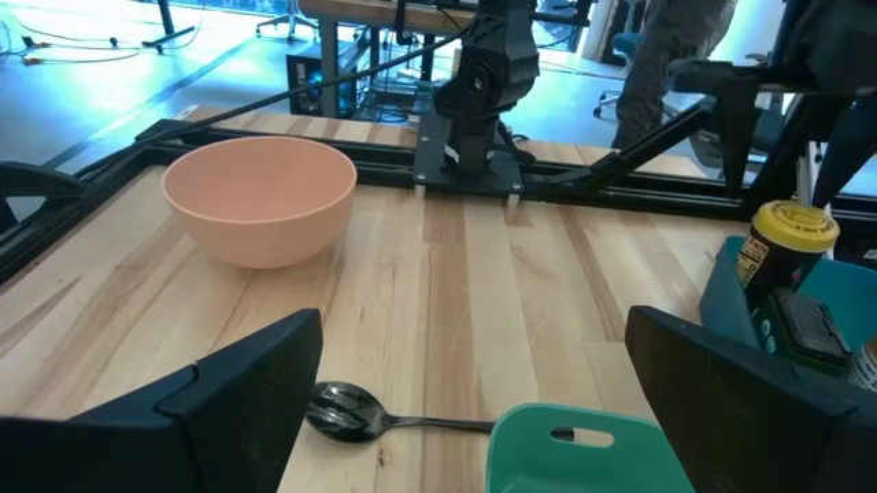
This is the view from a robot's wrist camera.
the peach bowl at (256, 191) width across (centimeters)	13.6
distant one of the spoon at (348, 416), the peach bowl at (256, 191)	peach bowl
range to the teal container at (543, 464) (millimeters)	242
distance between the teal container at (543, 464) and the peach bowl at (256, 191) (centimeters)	33.7
